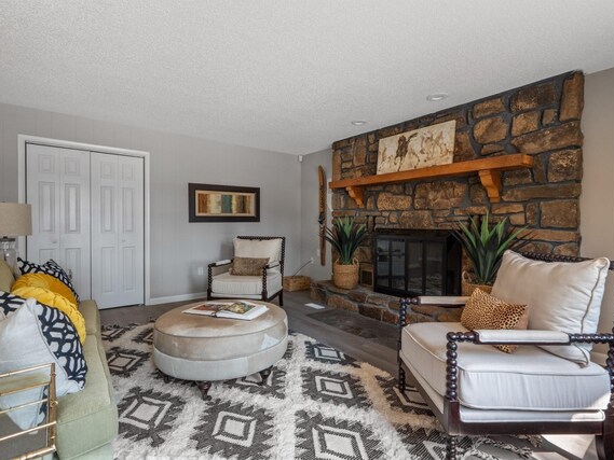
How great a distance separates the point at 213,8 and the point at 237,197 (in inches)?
135

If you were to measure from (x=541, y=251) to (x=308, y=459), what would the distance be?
101 inches

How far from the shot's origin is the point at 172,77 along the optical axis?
2789mm

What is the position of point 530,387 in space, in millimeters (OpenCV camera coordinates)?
(974, 686, 1449)

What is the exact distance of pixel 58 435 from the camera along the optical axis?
1.16 m

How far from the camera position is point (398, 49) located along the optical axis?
92.0 inches

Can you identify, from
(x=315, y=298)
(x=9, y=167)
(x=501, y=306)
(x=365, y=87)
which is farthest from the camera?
(x=315, y=298)

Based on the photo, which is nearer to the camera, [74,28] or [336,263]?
[74,28]

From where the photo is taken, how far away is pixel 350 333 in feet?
10.9

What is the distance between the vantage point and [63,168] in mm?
3872

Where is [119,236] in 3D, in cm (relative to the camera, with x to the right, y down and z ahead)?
(-238, 8, 426)

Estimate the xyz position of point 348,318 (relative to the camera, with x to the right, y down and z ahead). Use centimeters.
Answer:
(48, 103, 387)

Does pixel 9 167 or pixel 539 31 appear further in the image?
pixel 9 167

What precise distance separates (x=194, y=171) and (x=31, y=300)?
146 inches

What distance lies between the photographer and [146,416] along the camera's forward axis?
189cm

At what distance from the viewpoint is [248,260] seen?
4.30 meters

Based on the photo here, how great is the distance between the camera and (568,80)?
8.78 feet

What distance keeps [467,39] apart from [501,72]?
68 cm

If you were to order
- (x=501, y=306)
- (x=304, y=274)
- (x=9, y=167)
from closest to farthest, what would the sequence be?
1. (x=501, y=306)
2. (x=9, y=167)
3. (x=304, y=274)

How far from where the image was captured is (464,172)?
10.6 ft

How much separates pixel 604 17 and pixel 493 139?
128 cm

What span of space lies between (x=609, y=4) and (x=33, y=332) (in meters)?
3.21

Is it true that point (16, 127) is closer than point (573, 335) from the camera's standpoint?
No
